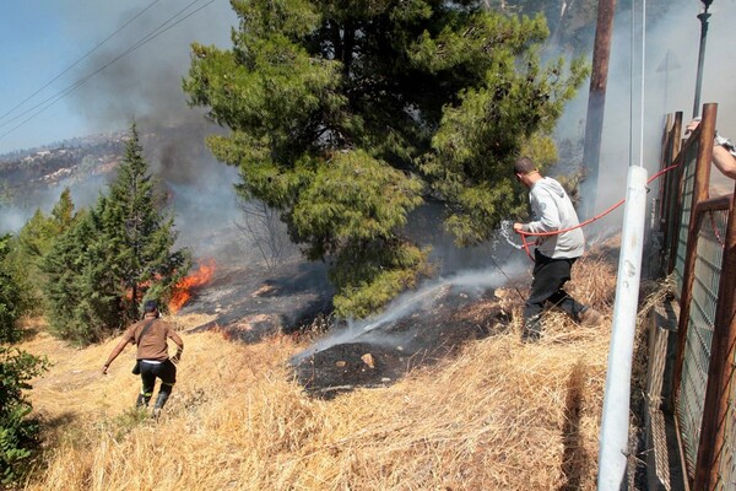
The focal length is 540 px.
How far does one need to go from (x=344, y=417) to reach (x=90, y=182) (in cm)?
3841

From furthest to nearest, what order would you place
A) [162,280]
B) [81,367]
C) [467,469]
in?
1. [162,280]
2. [81,367]
3. [467,469]

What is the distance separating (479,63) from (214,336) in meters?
6.76

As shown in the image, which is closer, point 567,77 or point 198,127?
point 567,77

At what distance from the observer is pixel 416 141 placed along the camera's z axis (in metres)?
8.02

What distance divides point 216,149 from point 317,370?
3545 mm

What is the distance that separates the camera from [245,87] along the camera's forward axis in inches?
259

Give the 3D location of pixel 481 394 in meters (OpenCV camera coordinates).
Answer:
(0.79, 1.04, 3.79)

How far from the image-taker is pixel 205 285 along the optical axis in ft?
51.1

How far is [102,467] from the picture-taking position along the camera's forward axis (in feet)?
12.8

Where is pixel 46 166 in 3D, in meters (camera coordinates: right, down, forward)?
(-27.92, -6.86, 47.00)

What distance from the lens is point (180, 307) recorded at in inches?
536

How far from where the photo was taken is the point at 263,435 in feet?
12.9

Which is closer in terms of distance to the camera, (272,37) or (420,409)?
(420,409)

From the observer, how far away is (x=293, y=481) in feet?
11.5

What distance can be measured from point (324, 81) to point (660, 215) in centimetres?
431

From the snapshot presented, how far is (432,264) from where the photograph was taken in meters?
8.30

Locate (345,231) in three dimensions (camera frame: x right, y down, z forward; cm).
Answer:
(-29, -18, 686)

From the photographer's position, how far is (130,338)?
6453mm

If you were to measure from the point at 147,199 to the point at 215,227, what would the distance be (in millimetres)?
9466

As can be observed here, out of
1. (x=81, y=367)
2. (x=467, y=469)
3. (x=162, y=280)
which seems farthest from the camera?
(x=162, y=280)

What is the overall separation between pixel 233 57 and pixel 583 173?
17.0 ft

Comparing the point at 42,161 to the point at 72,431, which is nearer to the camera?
the point at 72,431
